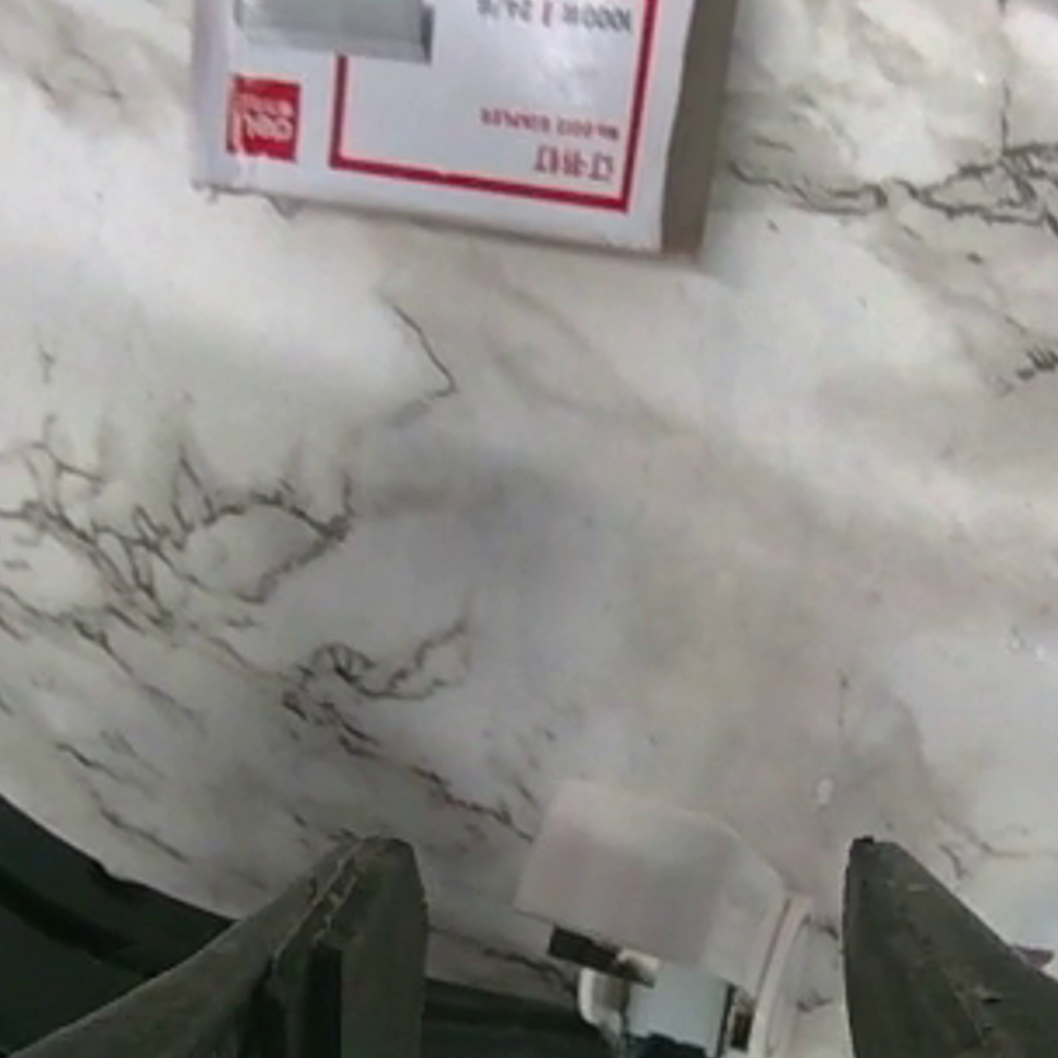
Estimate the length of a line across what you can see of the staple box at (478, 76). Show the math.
Actual size ≈ 7.1 cm
Opposite edges: (193, 43), (718, 104)
Apparent size = √((718 - 193)² + (104 - 43)²) = 529 px
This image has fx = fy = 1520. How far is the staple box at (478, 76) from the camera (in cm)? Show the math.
Distance = focal length · actual size / apparent size = 1520 · 7.1 / 529 = 20.4 cm
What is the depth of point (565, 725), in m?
0.23
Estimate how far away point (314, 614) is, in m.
0.23
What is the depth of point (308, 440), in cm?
22.7
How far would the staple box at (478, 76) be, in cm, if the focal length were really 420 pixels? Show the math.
Distance = focal length · actual size / apparent size = 420 · 7.1 / 529 = 5.6 cm
